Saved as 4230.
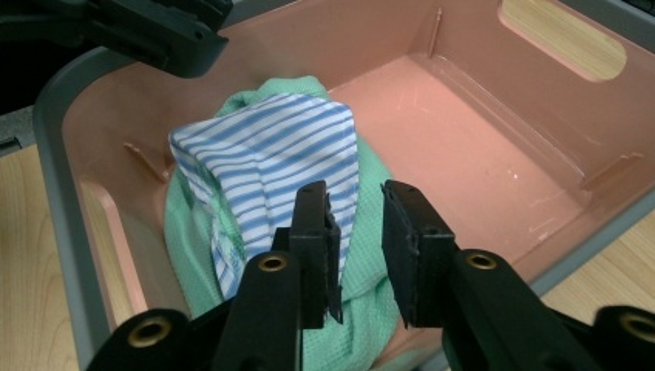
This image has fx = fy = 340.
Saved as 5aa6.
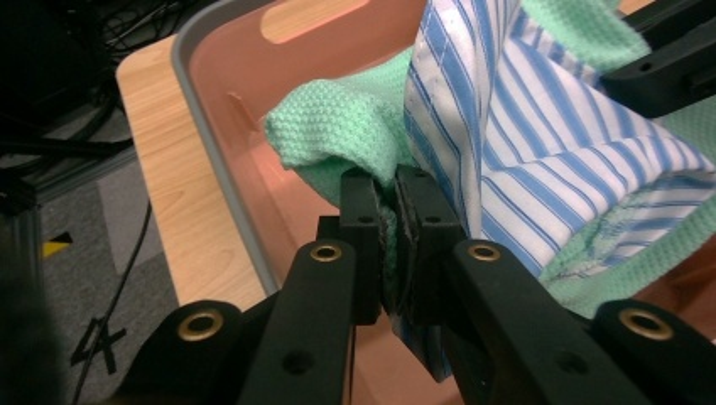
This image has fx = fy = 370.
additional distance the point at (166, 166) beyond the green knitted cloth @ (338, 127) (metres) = 0.17
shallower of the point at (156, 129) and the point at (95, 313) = point at (156, 129)
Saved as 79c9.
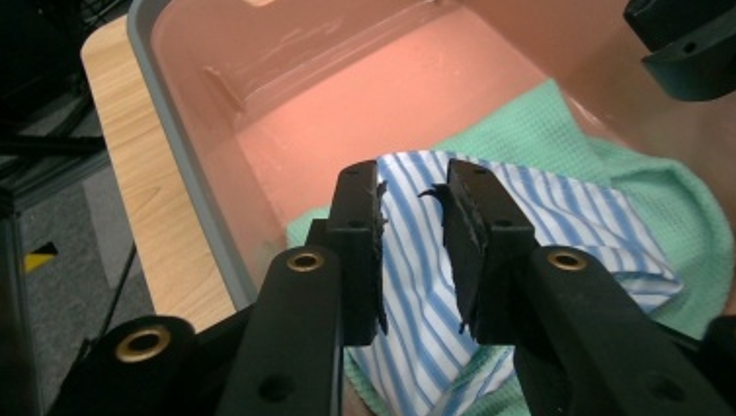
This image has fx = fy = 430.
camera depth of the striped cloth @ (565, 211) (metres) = 0.18
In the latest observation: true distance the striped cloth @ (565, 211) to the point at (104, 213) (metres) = 1.24
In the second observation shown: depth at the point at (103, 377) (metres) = 0.88
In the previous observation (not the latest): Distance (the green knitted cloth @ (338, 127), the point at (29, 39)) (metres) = 1.41
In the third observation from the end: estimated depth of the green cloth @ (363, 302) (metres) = 0.17
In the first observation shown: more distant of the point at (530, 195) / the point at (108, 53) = point at (530, 195)
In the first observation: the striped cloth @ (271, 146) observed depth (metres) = 0.20
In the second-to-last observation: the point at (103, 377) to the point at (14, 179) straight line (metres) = 0.69
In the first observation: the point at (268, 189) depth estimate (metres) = 0.19
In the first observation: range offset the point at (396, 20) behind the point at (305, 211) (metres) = 0.16
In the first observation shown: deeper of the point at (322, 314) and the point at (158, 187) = point at (158, 187)
